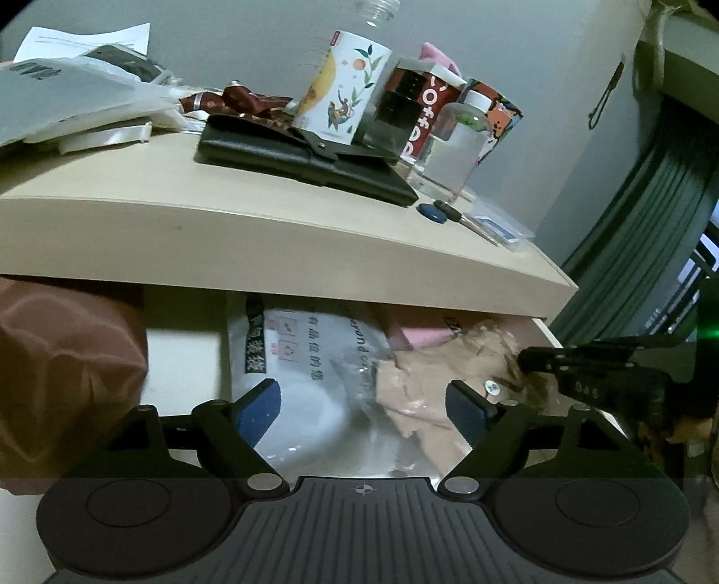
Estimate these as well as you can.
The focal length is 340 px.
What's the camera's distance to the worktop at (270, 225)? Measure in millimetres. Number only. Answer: 156
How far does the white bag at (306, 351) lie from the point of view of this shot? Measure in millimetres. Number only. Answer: 208
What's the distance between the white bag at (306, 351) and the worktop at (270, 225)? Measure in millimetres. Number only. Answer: 86
